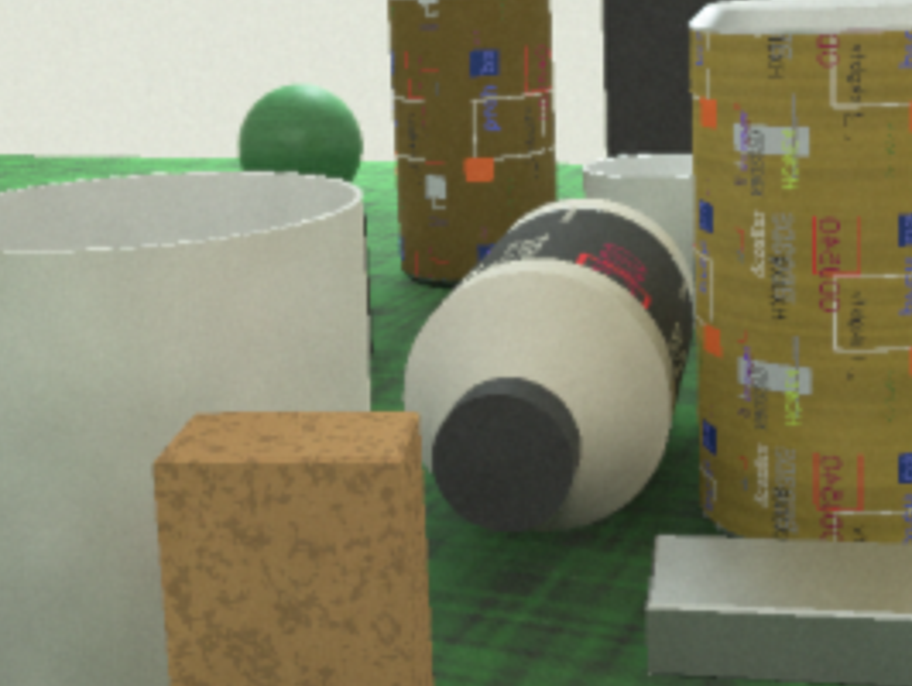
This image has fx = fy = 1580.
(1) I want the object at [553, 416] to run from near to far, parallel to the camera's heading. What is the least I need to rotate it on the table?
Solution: 13°
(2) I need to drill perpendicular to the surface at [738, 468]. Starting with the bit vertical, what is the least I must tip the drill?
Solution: 90°
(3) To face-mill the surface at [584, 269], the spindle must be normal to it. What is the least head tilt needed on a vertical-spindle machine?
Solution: 19°
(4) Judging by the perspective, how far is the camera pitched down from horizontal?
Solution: 15°
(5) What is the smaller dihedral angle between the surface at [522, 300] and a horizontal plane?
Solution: 34°
